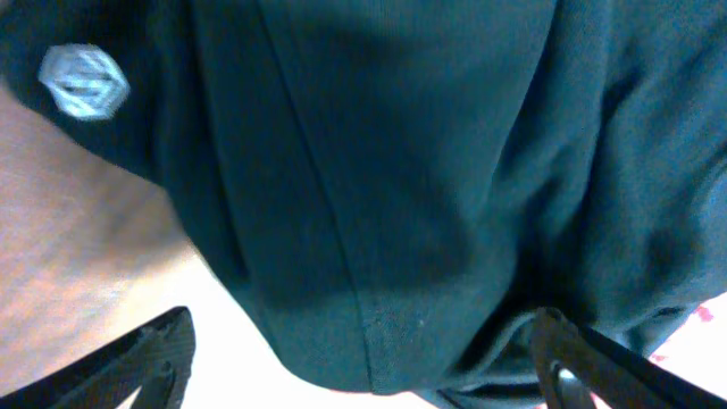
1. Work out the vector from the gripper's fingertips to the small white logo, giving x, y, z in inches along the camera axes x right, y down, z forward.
[-2.9, -2.7, 0.1]
